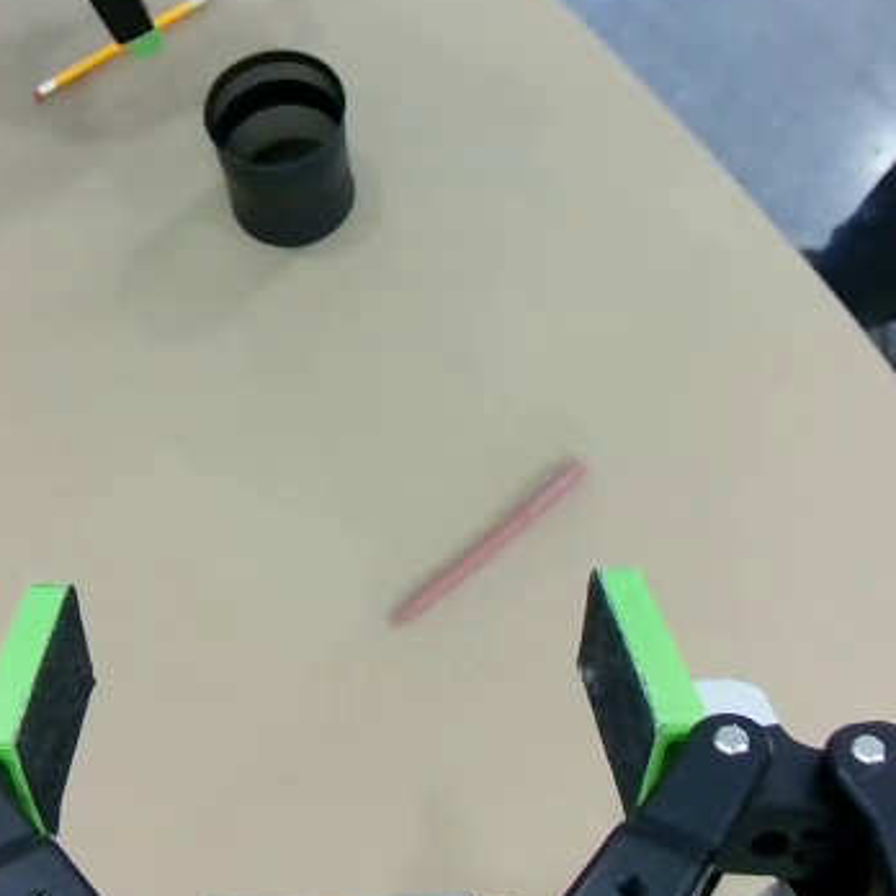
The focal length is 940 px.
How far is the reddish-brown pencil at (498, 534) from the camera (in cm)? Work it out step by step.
Physical size ≈ 13.8 cm
Edge pixels: (396, 621), (580, 465)
Apparent size = √((580 − 396)² + (621 − 465)²) = 241 px
Depth = focal length × physical size / apparent size = 940 × 13.8 / 241 = 53.8 cm
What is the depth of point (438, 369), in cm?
55.7
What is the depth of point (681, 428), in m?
0.529
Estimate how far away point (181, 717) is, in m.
0.495
